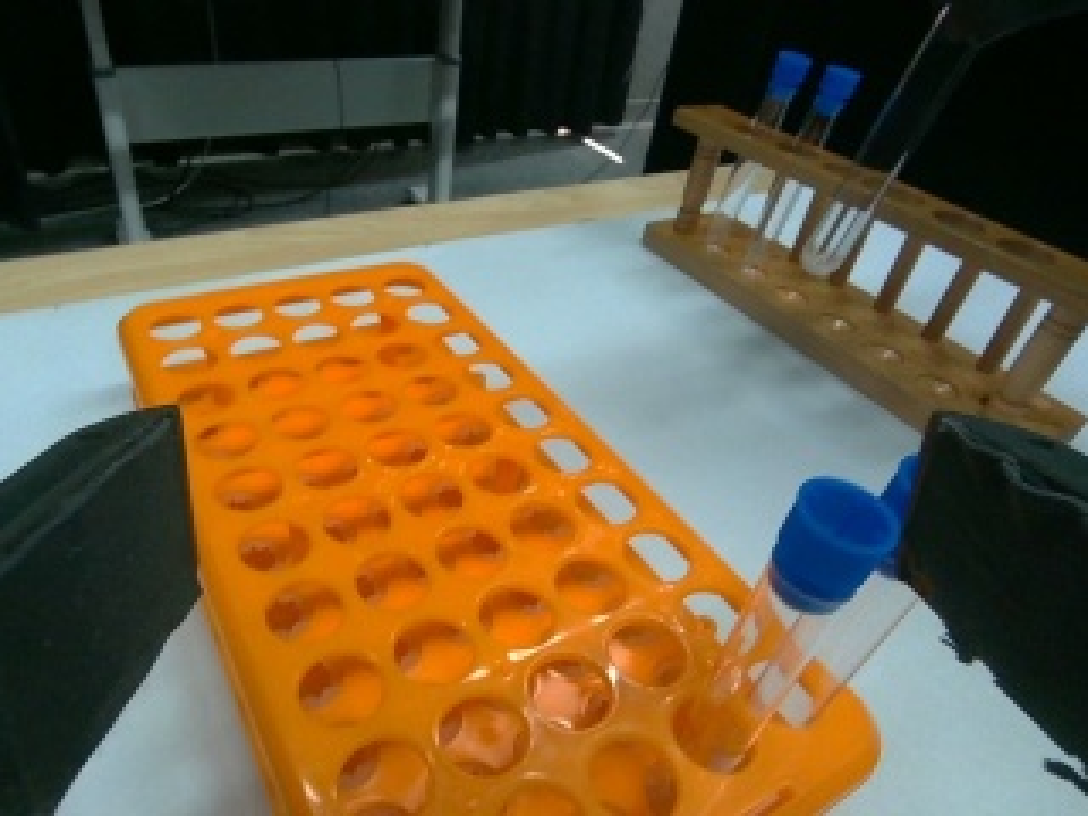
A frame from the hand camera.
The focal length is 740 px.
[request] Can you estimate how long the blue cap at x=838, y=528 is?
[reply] 2.2 centimeters
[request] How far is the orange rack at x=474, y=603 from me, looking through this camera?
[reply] 17.9 centimeters
